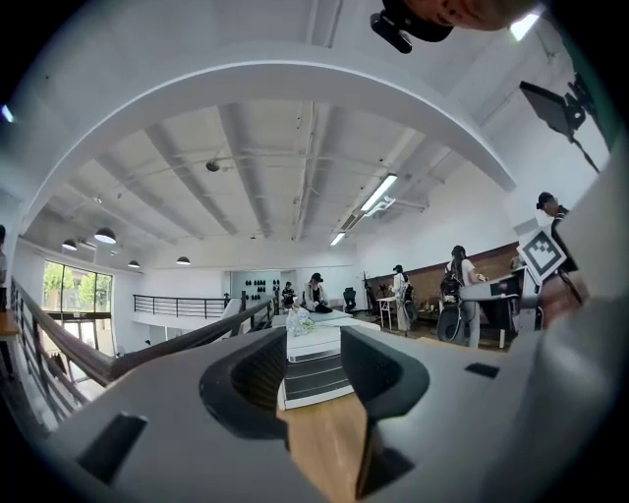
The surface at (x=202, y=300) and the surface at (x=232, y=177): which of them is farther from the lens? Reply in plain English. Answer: Farther: the surface at (x=202, y=300)
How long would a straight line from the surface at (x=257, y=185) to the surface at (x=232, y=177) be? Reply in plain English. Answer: approx 61 cm
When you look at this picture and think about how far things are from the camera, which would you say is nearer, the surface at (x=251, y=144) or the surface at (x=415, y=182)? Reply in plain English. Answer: That's the surface at (x=251, y=144).
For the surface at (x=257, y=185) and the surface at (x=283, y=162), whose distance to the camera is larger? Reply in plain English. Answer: The surface at (x=257, y=185) lies farther out.
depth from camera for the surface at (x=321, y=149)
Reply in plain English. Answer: It's roughly 237 cm from the lens.
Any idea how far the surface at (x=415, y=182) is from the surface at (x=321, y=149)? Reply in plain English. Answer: approx 217 cm
